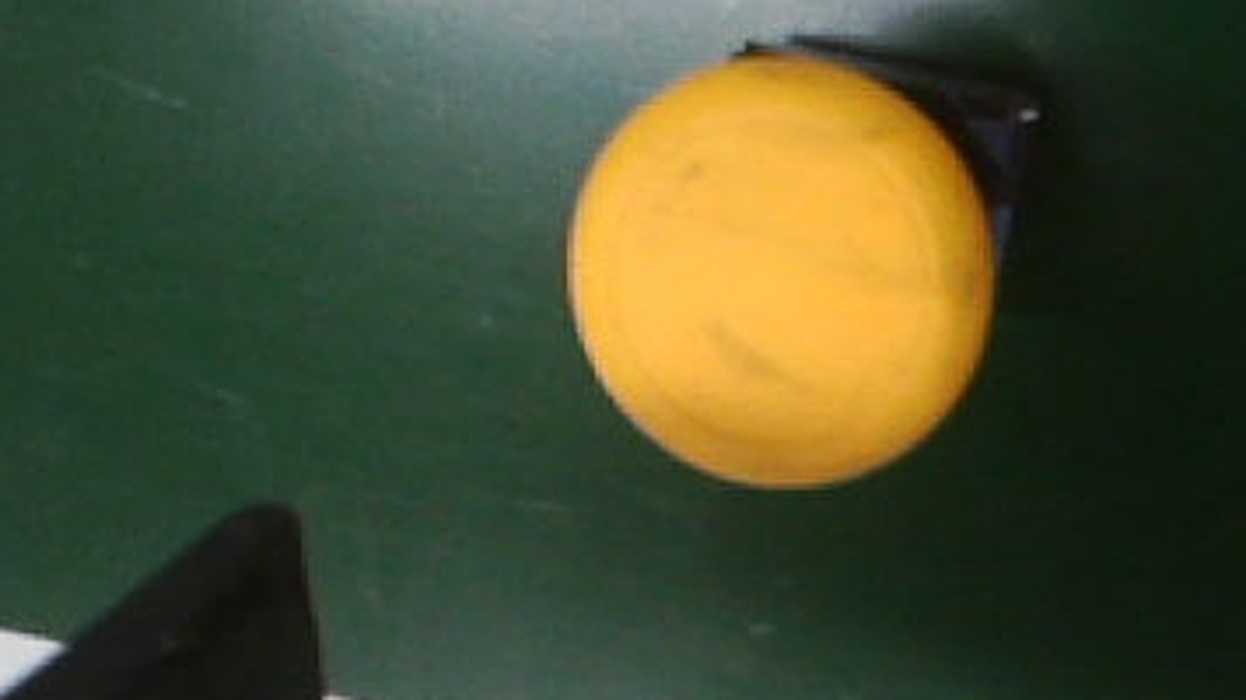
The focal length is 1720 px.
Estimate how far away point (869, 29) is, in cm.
22.1
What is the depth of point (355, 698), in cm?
24.2
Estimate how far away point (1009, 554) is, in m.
0.224
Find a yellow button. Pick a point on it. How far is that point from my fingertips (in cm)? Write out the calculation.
Where the fingertips would meet: pixel (866, 625), depth ≈ 11.7 cm
Yellow button: pixel (782, 260), depth ≈ 14.3 cm
Ahead = object depth - fingertip depth = 14.3 - 11.7 = 2.6 cm
Right of the fingertips ≈ -0.6 cm
Down from the fingertips ≈ -2.3 cm
Total distance = √(ahead² + right² + down²) = √(2.6² + (-0.6)² + (-2.3)²) = 3.5 cm
